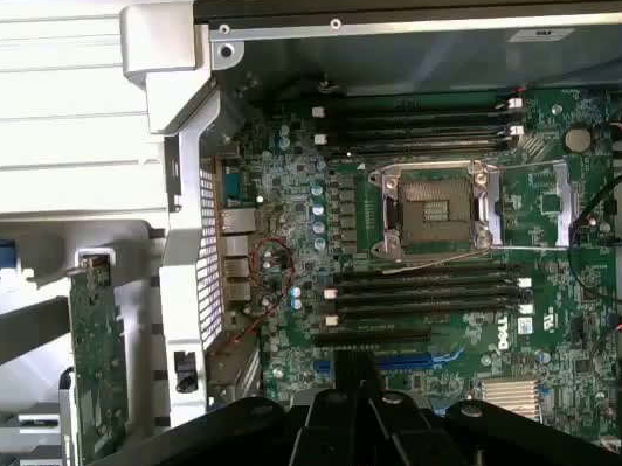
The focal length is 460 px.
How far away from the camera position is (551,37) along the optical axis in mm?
246

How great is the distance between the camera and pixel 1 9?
14.81 inches

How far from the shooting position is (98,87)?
378mm

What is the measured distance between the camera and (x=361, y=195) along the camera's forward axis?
1.173ft

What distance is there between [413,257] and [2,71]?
0.367 m

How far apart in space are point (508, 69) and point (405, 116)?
0.080m

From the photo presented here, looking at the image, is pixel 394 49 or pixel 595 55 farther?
pixel 595 55

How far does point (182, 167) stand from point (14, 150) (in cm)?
24.3

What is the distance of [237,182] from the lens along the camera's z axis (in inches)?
13.94

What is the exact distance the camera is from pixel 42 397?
0.377 meters

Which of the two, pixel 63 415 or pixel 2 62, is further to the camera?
pixel 2 62

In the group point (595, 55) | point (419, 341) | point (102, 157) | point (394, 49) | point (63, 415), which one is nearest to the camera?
point (394, 49)

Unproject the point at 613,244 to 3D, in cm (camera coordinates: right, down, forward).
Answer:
(23.3, 0.9, 34.8)

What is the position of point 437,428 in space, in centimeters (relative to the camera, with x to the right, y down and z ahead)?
(2.8, 4.3, 9.9)

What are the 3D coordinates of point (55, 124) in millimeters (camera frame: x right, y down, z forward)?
(-210, -90, 380)

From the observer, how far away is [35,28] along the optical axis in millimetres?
377

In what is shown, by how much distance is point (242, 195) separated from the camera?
1.177 feet

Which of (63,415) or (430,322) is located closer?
(63,415)

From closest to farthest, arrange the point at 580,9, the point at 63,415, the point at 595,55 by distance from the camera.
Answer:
the point at 580,9
the point at 595,55
the point at 63,415

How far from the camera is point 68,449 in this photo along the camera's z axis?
305 millimetres

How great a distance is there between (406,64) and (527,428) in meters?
0.235

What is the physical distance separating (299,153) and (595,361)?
287 mm

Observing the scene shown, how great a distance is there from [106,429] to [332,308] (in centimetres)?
18.7
